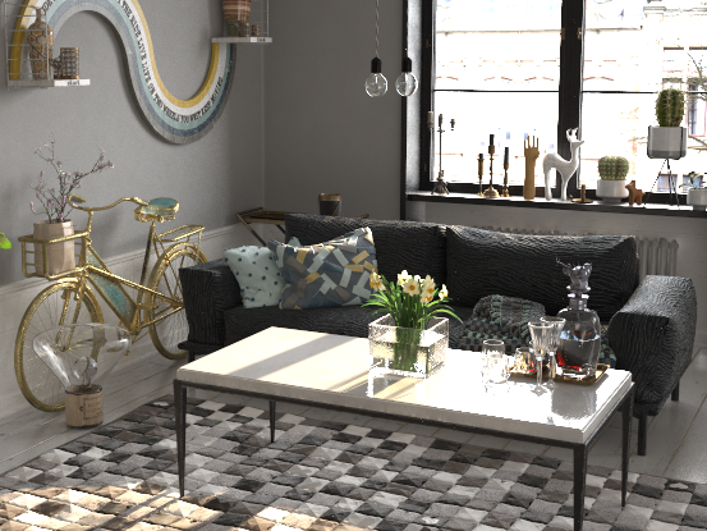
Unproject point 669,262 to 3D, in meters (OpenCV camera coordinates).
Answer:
(1.74, -0.02, 6.47)

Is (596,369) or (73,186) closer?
(596,369)

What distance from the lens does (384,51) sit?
262 inches

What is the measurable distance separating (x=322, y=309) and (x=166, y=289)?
1.19 m

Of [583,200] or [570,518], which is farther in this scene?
[583,200]

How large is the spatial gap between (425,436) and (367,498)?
2.33ft

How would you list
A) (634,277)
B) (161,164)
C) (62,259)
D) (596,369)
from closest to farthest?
(596,369), (62,259), (634,277), (161,164)

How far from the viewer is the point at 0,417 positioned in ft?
16.4

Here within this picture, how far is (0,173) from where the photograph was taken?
4.90m

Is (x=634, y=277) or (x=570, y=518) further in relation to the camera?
(x=634, y=277)

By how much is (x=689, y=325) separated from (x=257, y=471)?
200 cm

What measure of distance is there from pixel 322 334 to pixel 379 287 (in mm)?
636

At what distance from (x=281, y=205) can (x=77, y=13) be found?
2.16 metres

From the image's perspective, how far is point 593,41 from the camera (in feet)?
120

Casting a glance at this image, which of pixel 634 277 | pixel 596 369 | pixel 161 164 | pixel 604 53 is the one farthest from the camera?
pixel 604 53

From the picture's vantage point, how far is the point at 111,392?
5.44 m

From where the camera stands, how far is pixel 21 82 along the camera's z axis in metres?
4.85

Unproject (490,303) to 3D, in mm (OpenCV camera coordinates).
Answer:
(603, 169, 5118)

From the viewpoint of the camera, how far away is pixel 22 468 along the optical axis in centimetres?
436

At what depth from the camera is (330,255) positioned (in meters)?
5.49

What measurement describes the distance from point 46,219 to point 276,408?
1.40m

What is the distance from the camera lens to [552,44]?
37.2 metres

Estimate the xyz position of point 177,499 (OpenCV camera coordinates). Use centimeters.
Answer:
(-64, 85, 409)
